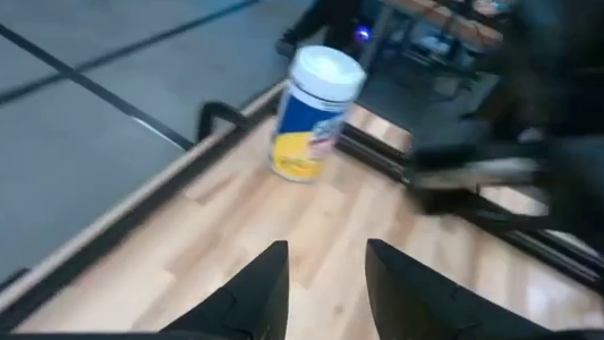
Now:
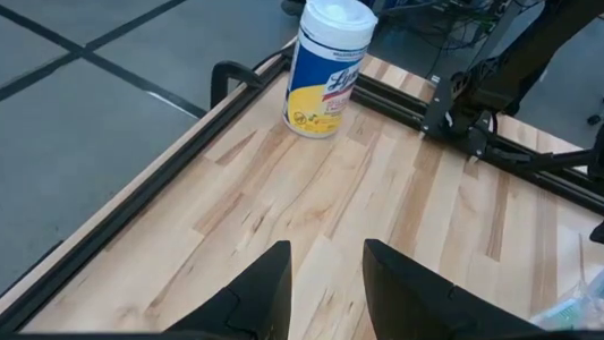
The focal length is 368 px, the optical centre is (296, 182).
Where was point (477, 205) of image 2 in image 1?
[453, 261]
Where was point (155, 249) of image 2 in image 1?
[123, 289]
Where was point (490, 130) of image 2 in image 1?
[469, 189]
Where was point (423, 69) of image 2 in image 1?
[406, 119]
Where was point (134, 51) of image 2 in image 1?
[125, 77]
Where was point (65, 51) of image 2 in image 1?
[54, 71]
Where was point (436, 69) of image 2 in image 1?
[419, 120]
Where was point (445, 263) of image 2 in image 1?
hidden
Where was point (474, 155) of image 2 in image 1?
[452, 211]
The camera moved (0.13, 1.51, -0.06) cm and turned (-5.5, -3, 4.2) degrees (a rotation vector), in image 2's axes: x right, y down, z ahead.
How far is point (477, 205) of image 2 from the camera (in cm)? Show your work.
Match in image 1: (453, 261)
Lens distortion: small
Without the rotation = (453, 261) rotated by (5.5, 3, -4.2) degrees = (478, 214)
Disparity in y = 214 - 205 = 9 px, too small to triangulate
Estimated depth ~ 62.7 cm
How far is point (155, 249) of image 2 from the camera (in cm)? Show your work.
Match in image 1: (123, 289)
Lens distortion: small
Without the rotation = (123, 289) rotated by (5.5, 3, -4.2) degrees = (156, 261)
Disparity in y = 261 - 249 = 12 px
Pixels from centre = 261 - 182 = 79 px
Depth = (focal length * move down - pixels from centre * move ahead) / disparity = (368 * 1.51 - 79 * (-0.06)) / 12 = (555.68 - (-4.74)) / 12 = 560.42 / 12 = 46.7 cm
